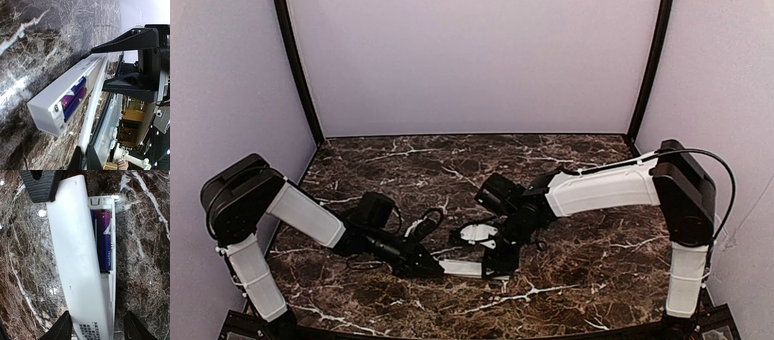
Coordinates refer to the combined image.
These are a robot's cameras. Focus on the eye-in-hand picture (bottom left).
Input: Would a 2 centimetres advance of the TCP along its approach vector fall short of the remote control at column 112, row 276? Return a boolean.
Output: False
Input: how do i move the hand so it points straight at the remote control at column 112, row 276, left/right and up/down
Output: 0.9 centimetres right, 3.7 centimetres up
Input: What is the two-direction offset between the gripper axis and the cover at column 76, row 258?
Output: 1.3 centimetres left, 5.4 centimetres up
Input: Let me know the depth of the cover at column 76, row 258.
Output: About 7.3 centimetres
